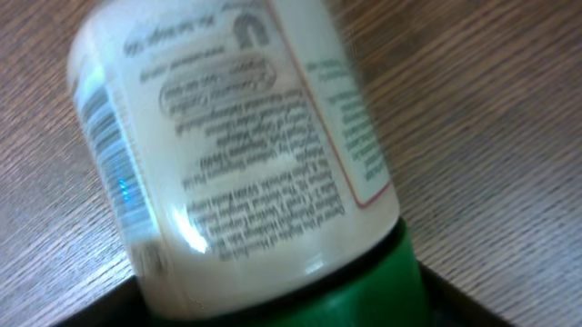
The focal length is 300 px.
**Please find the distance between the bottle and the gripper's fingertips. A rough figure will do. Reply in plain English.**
0.06 meters away.

